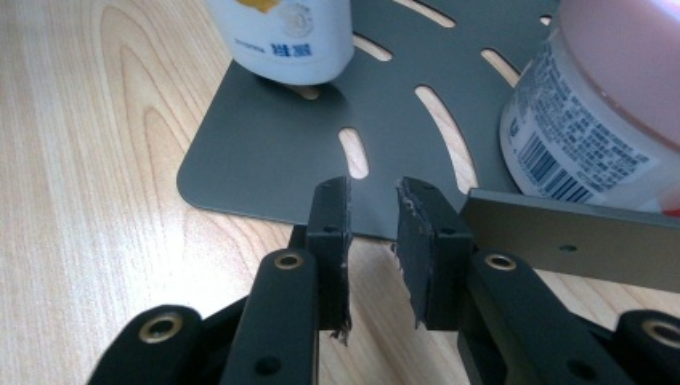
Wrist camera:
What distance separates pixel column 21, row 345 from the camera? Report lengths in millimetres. 111 millimeters
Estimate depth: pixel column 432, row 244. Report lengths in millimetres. 71 millimeters
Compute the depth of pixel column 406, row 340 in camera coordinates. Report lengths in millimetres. 106 millimeters
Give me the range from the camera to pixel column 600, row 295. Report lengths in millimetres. 110 millimeters
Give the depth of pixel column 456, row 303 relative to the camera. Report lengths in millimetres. 74 millimeters
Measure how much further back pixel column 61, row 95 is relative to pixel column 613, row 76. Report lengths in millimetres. 87 millimeters
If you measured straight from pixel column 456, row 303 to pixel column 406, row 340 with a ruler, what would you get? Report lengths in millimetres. 39 millimeters
